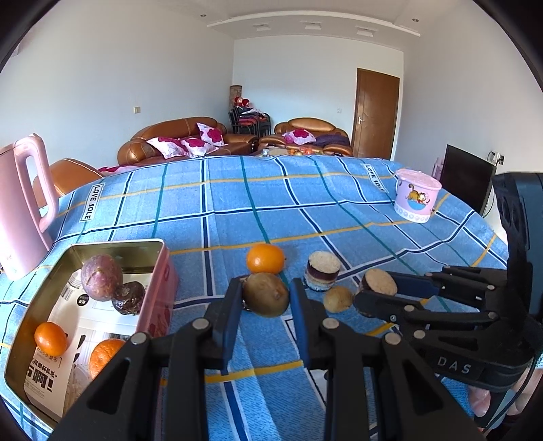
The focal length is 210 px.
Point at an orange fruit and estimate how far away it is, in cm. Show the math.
Position in the image: (264, 257)
Opposite edges: (246, 257), (284, 259)
Size in pixels = √((284 − 246)² + (259 − 257)²) = 38 px
Physical size ≈ 3.9 cm
Depth = focal length × physical size / size in pixels = 210 × 3.9 / 38 = 21.6 cm
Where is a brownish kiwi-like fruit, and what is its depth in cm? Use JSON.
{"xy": [266, 297], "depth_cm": 11.0}
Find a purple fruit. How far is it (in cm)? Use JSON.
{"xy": [100, 271], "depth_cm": 14.5}
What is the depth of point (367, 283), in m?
0.142
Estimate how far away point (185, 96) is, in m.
2.605
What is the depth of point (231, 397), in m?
0.108
